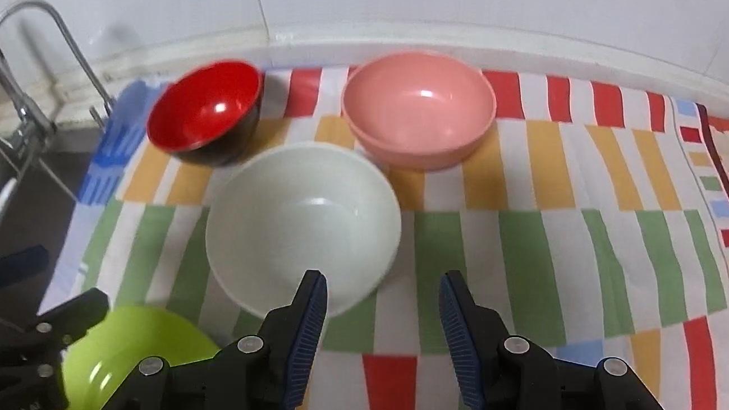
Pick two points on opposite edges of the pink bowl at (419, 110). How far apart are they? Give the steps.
True size ≈ 12.7 cm
Edge pixels: (342, 101), (493, 119)
Apparent size = sqrt((493 - 342)^2 + (119 - 101)^2) = 152 px
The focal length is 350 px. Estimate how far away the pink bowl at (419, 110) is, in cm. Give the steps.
Depth = focal length * true size / apparent size = 350 * 12.7 / 152 = 29.2 cm
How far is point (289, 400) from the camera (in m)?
0.065
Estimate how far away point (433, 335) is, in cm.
22.2
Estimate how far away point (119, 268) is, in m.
0.254
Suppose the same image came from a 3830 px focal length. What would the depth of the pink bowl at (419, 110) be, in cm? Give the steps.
Depth = focal length * true size / apparent size = 3830 * 12.7 / 152 = 320.0 cm
